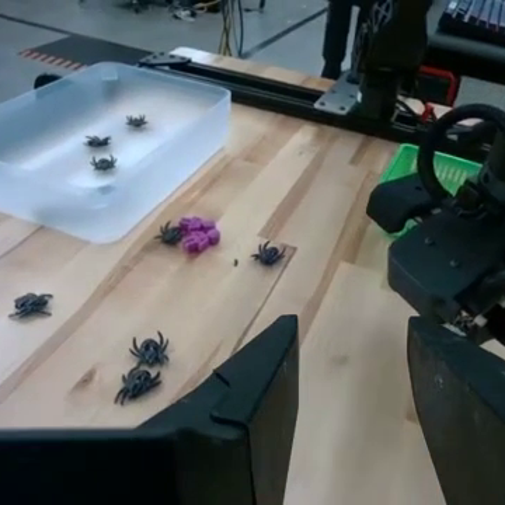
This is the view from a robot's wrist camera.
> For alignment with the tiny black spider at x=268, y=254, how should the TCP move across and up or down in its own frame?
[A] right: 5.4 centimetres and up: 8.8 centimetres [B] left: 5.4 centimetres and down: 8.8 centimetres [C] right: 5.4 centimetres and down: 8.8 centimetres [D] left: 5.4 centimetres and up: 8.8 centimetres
B
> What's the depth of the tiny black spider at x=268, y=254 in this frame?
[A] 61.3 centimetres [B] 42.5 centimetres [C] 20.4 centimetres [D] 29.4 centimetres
B
